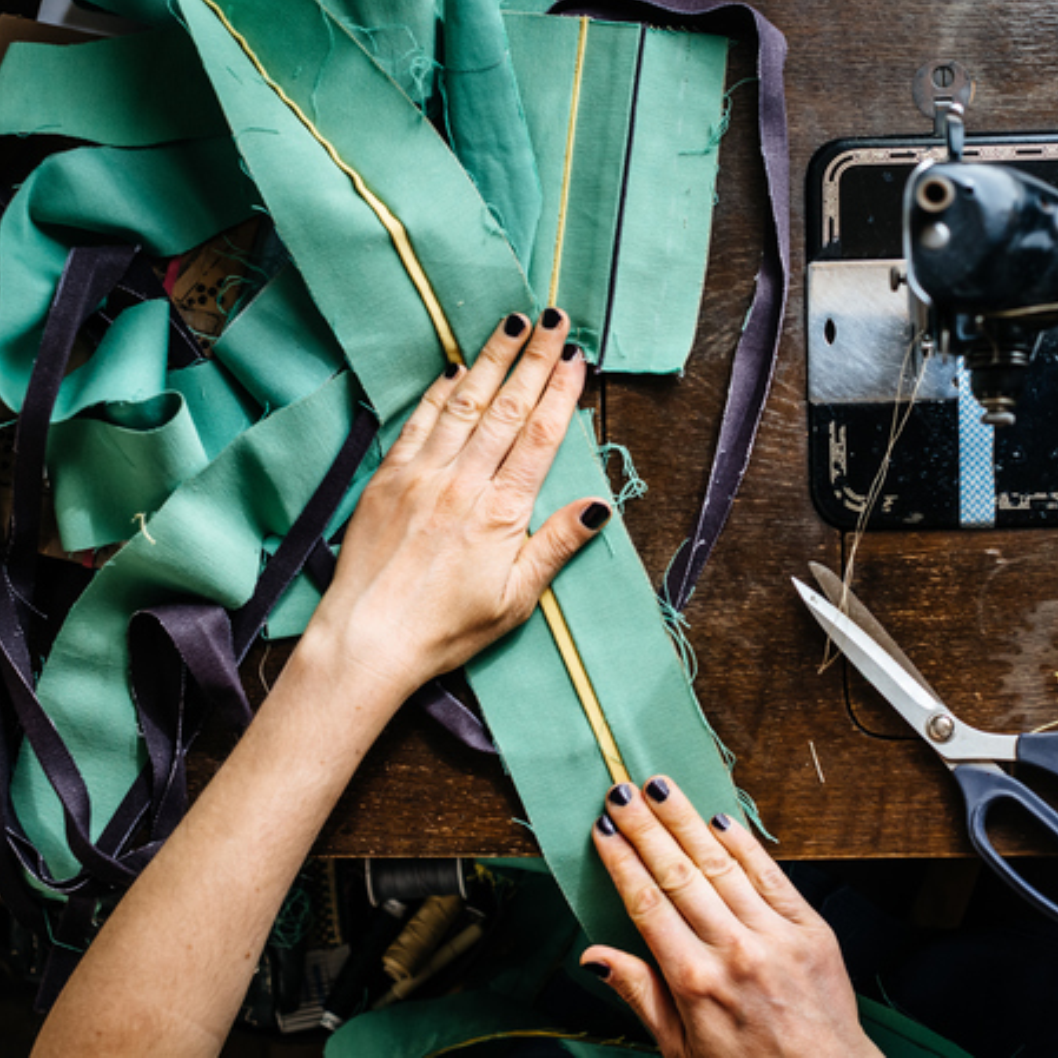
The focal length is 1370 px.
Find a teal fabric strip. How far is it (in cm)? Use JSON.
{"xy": [623, 698], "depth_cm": 61.4}
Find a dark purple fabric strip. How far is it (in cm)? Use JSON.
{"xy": [774, 253], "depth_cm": 63.5}
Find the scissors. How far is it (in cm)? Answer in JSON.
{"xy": [1004, 748], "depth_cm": 60.7}
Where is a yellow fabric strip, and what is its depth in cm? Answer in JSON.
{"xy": [352, 175], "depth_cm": 61.0}
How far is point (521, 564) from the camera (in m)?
0.603
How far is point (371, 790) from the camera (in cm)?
62.5
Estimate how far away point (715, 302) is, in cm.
64.1
